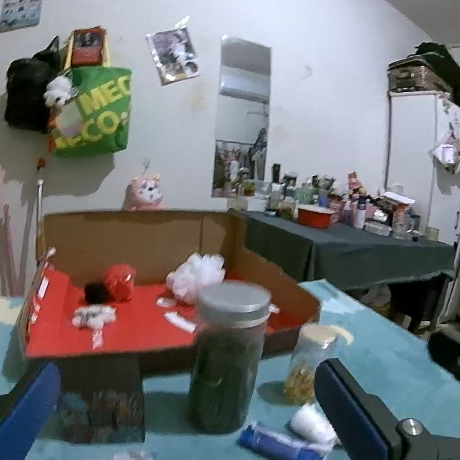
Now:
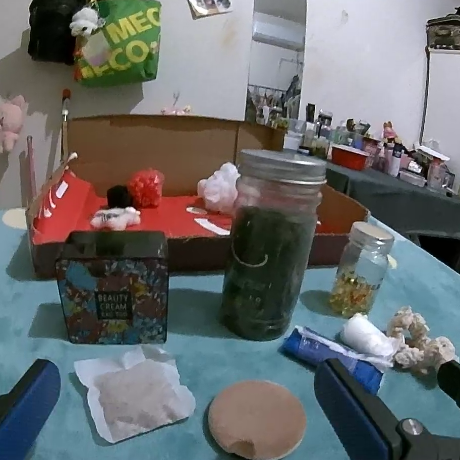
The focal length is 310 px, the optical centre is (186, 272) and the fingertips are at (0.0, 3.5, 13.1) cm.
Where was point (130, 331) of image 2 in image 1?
[116, 435]
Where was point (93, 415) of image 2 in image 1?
out of view
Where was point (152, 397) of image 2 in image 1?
out of view
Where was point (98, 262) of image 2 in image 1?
[87, 391]
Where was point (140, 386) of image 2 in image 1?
out of view
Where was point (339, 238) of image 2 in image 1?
[294, 331]
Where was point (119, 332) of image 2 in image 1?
[107, 435]
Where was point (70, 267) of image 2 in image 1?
[65, 395]
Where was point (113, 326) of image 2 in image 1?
[102, 431]
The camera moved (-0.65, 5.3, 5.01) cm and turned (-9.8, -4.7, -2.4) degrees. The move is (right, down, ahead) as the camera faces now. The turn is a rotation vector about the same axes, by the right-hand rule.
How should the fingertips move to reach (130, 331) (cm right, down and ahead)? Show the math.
Same point in image 1: (116, 435)
Lens distortion: too large to triangulate
Depth by eye ≈ 19.9 cm
Right of the camera = (x - centre x) * depth / focal length = (130 - 186) * 19.9 / 310 = -3.6 cm
Down from the camera = (y - centre y) * depth / focal length = (331 - 272) * 19.9 / 310 = 3.8 cm
From the fingertips = (right, down, depth) - fingertips = (-3.6, 3.8, 19.9) - (0.0, 3.5, 13.1) = (-3.6, 0.3, 6.8) cm
Between the fingers? no
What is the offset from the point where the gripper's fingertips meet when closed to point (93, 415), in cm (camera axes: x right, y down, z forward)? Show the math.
Same point in image 1: out of view, so can't triangulate
Depth by eye ≈ 14.4 cm
Right of the camera ≈ -4.9 cm
Down from the camera ≈ 7.4 cm
From the fingertips = (right, down, depth) - fingertips = (-4.9, 7.4, 14.4) - (0.0, 3.5, 13.1) = (-4.9, 3.9, 1.3) cm
Between the fingers? no
